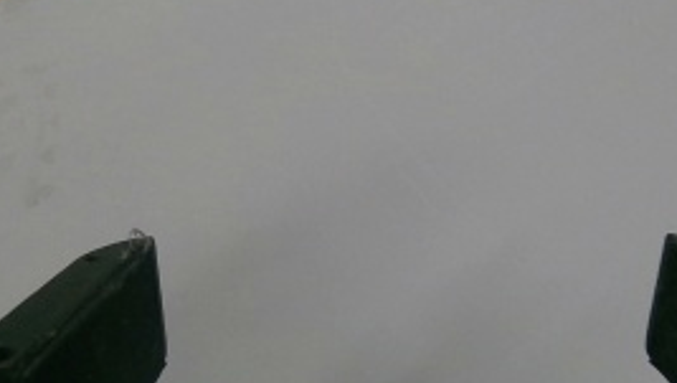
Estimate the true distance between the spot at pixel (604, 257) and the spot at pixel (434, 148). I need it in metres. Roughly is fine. 0.07 metres
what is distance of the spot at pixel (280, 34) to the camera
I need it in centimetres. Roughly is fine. 28 centimetres
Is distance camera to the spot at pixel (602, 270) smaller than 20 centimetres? Yes
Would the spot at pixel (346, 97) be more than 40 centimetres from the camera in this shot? No
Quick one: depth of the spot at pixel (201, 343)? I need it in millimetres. 170 millimetres
